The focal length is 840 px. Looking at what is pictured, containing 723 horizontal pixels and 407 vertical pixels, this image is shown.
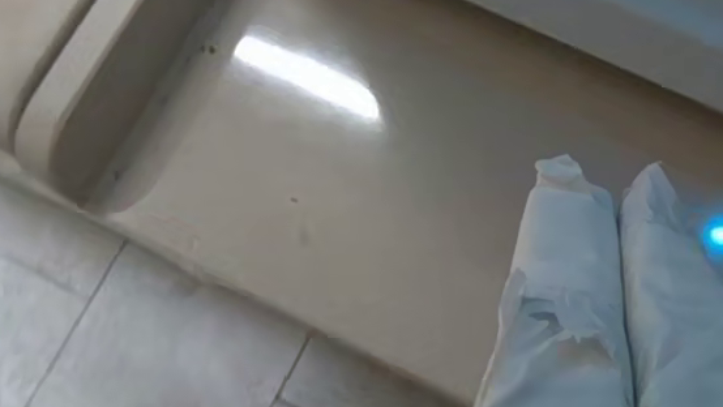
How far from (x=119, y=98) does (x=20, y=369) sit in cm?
115.4

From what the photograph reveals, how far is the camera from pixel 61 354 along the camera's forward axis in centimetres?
135.2

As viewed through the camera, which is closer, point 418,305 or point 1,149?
point 418,305

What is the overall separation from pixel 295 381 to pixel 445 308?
0.990 meters

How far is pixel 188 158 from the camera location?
1.025ft

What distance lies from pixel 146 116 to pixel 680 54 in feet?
0.602

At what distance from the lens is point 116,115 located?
31.0cm

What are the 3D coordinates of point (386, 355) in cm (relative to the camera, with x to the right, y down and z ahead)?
(0.8, 4.8, 27.1)

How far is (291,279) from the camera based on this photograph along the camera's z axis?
0.287m

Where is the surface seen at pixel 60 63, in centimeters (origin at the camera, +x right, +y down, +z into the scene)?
(-9.5, -4.5, 30.5)

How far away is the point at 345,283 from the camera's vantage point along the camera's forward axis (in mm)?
280

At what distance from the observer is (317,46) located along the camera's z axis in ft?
1.018

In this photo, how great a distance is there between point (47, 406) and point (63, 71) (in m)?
1.119

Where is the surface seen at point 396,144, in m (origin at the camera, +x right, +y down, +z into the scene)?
(0.012, -0.020, 0.290)

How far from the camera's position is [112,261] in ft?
4.456

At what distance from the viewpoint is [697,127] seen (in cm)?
25.8

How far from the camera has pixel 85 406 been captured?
1.300 m

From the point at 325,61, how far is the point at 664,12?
12.6cm

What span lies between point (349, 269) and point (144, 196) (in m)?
0.079
